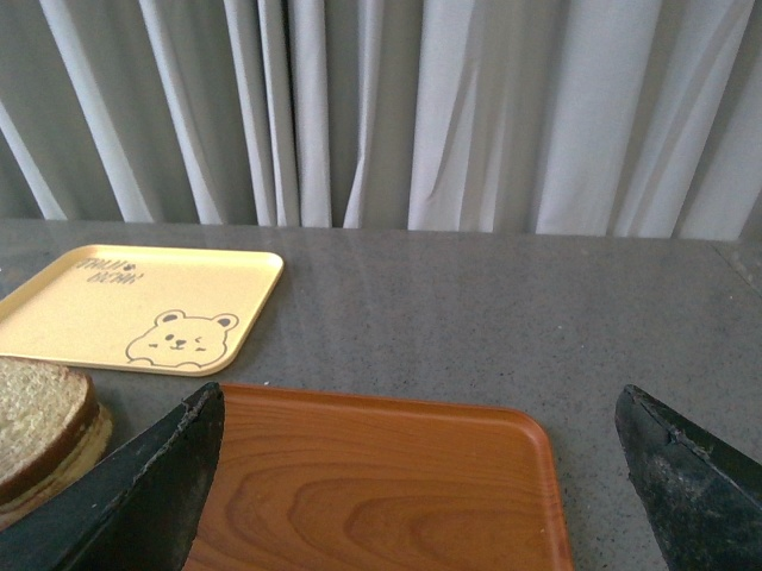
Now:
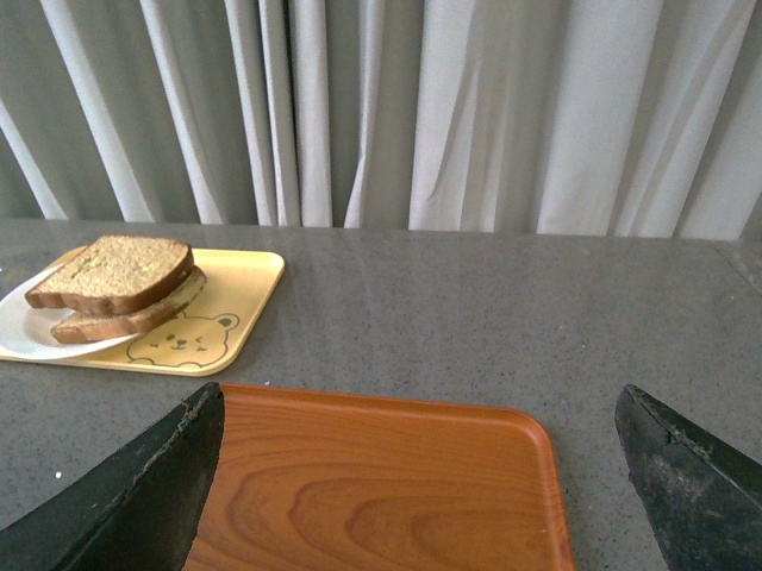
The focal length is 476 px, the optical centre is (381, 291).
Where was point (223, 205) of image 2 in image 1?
[222, 205]
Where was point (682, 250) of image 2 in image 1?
[681, 250]
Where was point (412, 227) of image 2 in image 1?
[411, 228]
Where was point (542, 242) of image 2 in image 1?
[541, 242]
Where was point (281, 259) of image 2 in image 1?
[280, 260]
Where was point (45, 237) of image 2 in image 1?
[45, 237]
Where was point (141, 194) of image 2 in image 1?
[140, 195]
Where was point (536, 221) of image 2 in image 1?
[535, 222]
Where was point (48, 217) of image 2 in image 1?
[47, 217]
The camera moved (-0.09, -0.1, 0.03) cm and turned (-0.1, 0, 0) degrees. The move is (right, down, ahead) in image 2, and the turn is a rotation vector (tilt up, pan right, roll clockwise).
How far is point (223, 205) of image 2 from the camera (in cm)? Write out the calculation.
In image 1: (222, 205)
Lens distortion: small
Without the rotation = (222, 205) rotated by (0.1, 0, 0) degrees = (222, 204)
Disparity in x = 222 - 223 = -1 px, too small to triangulate
Depth by eye ≈ 72.4 cm
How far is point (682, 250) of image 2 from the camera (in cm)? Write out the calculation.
In image 1: (681, 250)
Lens distortion: small
Without the rotation = (681, 250) rotated by (0.1, 0, 0) degrees = (681, 249)
Disparity in x = 681 - 682 = -1 px, too small to triangulate
Depth by eye ≈ 63.1 cm
